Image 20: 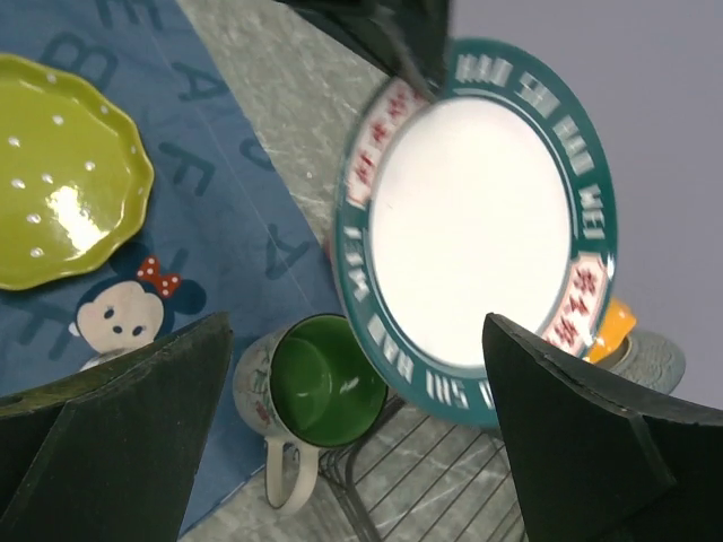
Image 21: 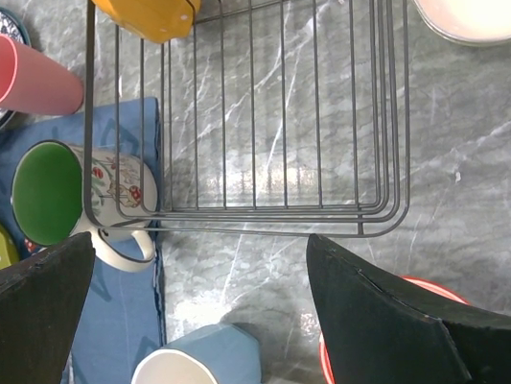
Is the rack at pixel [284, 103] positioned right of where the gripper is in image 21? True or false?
True
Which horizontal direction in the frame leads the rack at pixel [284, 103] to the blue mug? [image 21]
Left
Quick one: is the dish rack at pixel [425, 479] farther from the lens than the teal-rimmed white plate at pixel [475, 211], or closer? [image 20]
Farther
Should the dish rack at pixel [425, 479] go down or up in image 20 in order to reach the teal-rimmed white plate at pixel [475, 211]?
Up
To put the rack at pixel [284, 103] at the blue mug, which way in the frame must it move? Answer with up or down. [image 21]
Down
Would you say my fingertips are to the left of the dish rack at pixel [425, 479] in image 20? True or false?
True
